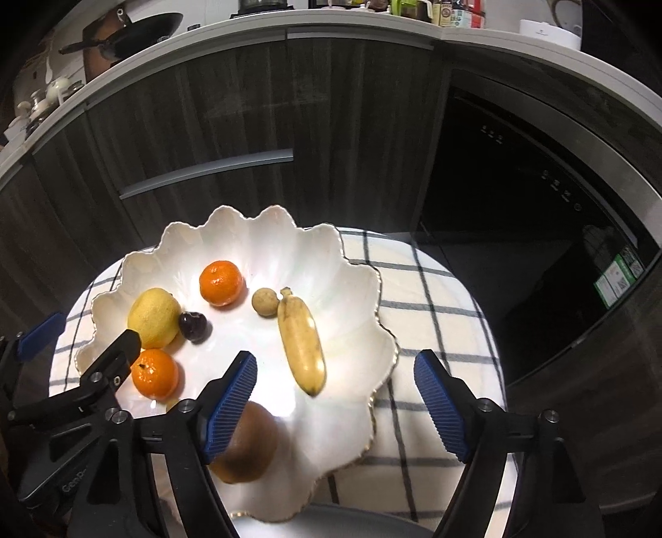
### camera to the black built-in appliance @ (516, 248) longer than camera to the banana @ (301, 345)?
Yes.

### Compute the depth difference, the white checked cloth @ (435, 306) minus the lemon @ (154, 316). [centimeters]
7 cm.

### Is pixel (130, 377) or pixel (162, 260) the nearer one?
Pixel (130, 377).

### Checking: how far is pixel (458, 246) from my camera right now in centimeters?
62 cm.

